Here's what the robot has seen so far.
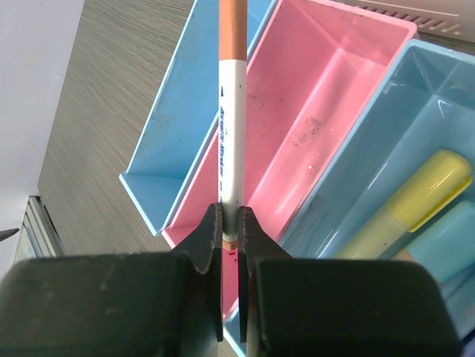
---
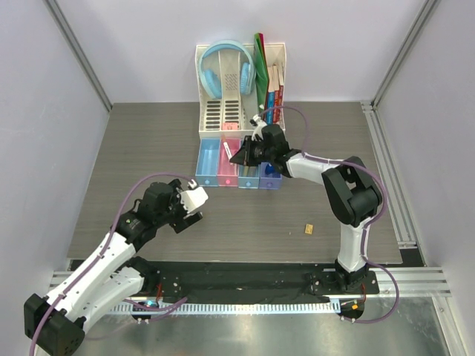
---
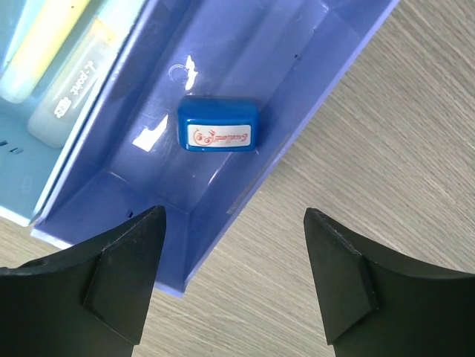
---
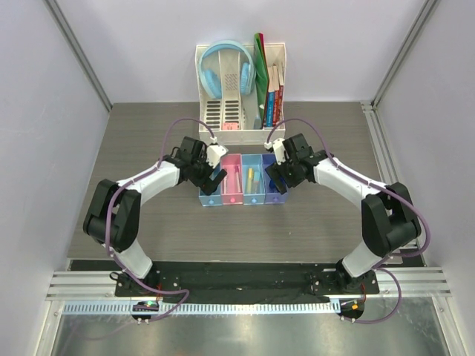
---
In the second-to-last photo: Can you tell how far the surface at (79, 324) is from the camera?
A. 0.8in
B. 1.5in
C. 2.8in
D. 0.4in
C
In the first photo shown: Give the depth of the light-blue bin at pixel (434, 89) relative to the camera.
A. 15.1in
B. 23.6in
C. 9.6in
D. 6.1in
D
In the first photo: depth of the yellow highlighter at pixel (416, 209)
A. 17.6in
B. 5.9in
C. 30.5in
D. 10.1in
B
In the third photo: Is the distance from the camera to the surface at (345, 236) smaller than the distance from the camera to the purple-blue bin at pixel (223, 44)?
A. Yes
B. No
A
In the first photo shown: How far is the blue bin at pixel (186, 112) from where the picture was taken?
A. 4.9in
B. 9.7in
B
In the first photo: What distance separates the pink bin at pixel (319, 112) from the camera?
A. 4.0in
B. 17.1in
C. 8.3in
C
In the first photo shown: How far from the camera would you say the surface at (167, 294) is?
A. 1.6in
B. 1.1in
A
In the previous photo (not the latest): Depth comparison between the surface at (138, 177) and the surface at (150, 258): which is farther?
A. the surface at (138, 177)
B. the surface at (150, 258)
A
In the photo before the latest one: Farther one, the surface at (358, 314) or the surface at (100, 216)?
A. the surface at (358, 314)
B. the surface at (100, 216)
B
